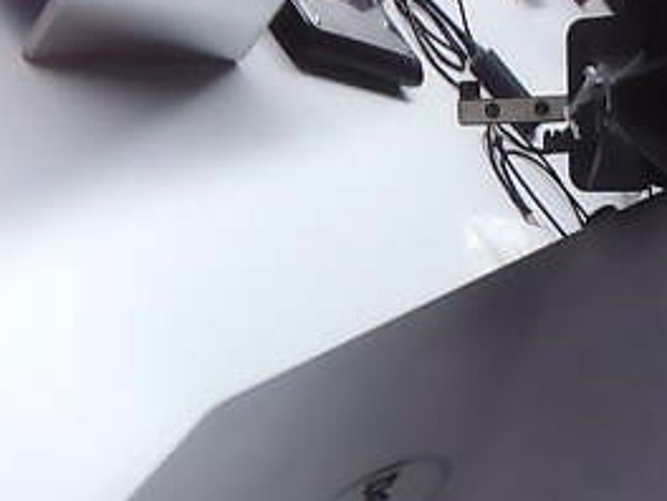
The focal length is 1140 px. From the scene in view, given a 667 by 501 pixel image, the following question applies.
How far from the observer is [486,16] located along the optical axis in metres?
1.19

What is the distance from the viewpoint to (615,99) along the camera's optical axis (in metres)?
0.35

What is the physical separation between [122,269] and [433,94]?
530 millimetres

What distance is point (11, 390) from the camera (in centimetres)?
37.3

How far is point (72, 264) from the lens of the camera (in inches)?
17.42

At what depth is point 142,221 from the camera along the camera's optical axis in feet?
1.64

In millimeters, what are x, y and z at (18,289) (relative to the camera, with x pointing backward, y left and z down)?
(-411, 104, 14)

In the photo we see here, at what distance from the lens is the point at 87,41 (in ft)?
1.80

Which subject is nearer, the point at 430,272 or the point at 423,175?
the point at 430,272

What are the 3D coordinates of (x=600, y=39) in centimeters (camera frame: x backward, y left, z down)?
(-40.7, -9.4, -7.5)

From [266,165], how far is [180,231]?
0.12 metres

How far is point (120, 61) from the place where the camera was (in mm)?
587

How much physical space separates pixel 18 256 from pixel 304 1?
1.281 ft

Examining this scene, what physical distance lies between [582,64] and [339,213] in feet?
0.85

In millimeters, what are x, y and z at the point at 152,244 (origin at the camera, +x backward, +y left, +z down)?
(-494, 73, -2)

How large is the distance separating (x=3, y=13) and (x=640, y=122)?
0.30 metres

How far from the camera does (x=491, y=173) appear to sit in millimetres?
929

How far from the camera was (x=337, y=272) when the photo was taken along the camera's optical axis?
606 millimetres

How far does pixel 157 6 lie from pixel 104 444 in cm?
25.5
